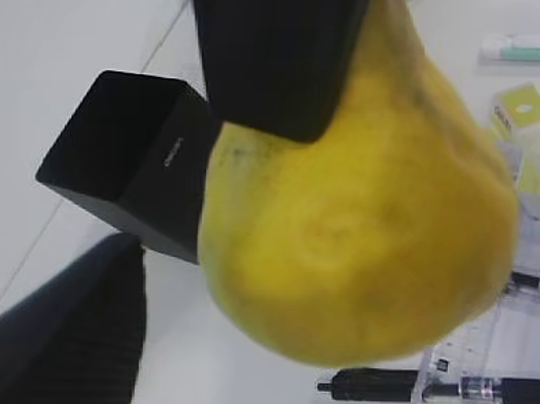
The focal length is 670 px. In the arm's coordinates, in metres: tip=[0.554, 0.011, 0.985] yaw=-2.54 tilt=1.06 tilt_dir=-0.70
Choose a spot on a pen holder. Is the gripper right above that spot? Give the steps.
Pen holder: pixel (132, 161)
Where the gripper would land: (349, 281)
Offset right in the image ≈ -0.176 m
Offset up in the image ≈ 0.136 m
Image right, in the arm's axes = (cos(yaw), sin(yaw)) = (cos(-2.54), sin(-2.54)) = (-0.824, -0.566)
Image up, in the arm's axes = (-sin(yaw), cos(yaw)) = (0.566, -0.824)
Move = offset right × image right + offset up × image up = -0.176 × (-0.824, -0.566) + 0.136 × (0.566, -0.824) = (0.222, -0.012) m
Target = tip + move = (0.554, 0.011) + (0.222, -0.012) = (0.776, -0.001) m
Distance to move = √(0.222² + (-0.012)²) = 0.222 m
Lined up (within 0.02 m)? 0.222 ≥ 0.02, so no
